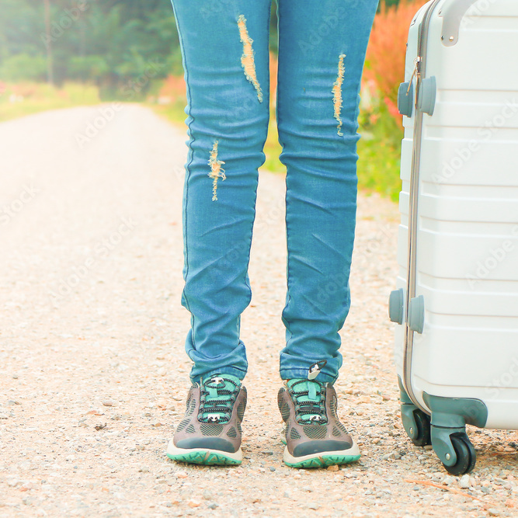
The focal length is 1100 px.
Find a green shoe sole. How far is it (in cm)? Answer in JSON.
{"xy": [325, 461], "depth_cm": 134.8}
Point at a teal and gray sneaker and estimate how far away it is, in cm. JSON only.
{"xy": [211, 423], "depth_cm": 136.8}
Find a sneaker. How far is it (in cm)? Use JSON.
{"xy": [314, 425], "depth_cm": 137.1}
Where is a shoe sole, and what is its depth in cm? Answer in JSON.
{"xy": [322, 458], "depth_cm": 134.6}
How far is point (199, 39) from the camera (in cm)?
133.3
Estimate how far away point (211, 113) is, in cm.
134.5
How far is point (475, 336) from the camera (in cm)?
129.3
